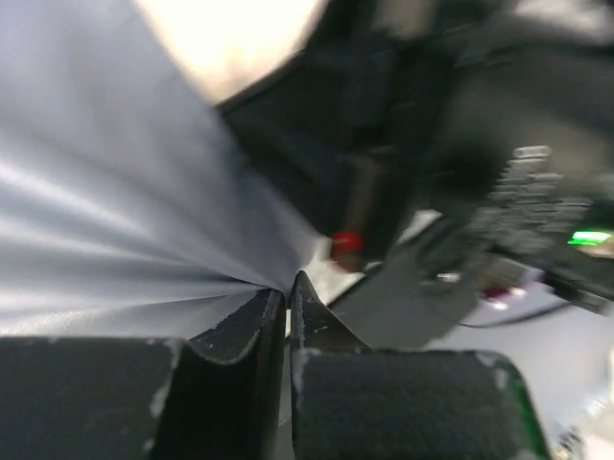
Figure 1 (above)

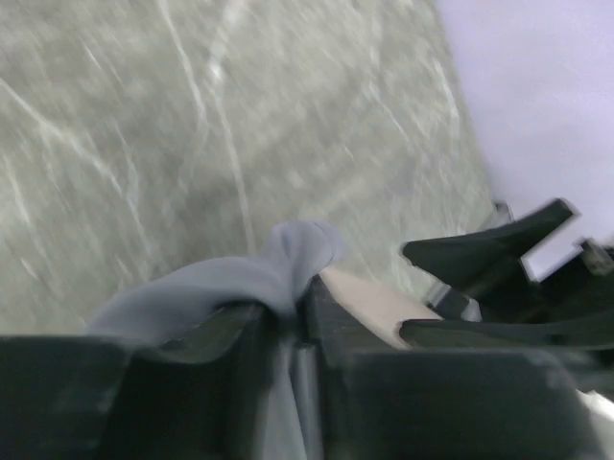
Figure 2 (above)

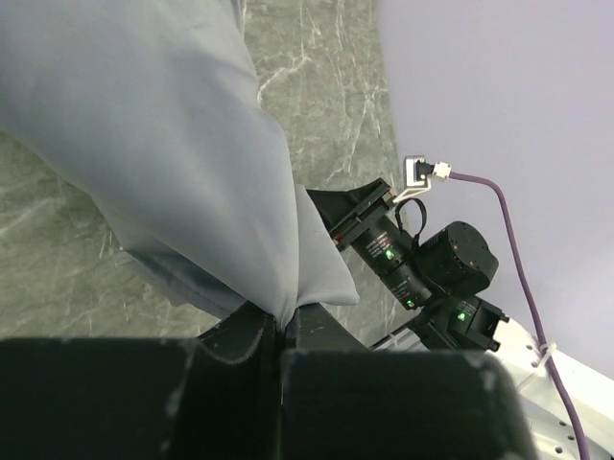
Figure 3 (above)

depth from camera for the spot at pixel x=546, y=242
664 millimetres.
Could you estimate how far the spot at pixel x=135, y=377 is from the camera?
32 millimetres.
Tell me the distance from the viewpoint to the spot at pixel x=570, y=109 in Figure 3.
613 millimetres.
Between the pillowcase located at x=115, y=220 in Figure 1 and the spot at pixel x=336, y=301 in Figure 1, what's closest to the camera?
The pillowcase located at x=115, y=220 in Figure 1.
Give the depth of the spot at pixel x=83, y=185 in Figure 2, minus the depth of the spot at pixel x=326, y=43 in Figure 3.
-346 millimetres.
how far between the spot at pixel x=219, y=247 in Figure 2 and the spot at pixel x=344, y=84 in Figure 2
248 millimetres.
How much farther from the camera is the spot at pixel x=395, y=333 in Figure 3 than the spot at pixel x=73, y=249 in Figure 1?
580 millimetres.
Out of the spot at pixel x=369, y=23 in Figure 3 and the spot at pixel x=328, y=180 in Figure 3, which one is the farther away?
The spot at pixel x=369, y=23 in Figure 3.
